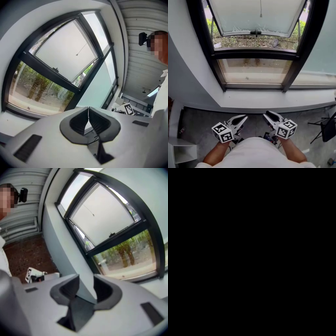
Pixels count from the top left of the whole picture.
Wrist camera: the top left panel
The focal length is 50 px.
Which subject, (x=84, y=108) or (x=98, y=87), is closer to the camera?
(x=84, y=108)

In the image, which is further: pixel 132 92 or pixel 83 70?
pixel 132 92

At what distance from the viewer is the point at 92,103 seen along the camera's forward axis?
4.856 feet

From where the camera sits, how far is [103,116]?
66 mm

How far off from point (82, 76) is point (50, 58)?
62.9 cm

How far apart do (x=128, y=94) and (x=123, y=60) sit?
3810 mm

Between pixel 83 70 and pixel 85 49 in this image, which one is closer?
pixel 85 49

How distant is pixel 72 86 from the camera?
2.266 ft

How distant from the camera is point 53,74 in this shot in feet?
1.595

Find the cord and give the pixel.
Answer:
(81, 50)

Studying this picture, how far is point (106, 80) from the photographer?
5.241 ft

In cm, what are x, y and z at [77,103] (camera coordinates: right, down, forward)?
(-11.9, 33.8, 82.7)

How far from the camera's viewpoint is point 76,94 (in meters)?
0.827

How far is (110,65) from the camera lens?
148.7 centimetres

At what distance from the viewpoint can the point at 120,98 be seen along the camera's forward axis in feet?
8.088

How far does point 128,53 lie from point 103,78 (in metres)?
1.286

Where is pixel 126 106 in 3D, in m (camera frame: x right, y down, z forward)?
(0.183, 0.102, 0.163)

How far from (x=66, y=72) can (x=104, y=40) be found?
1.227m
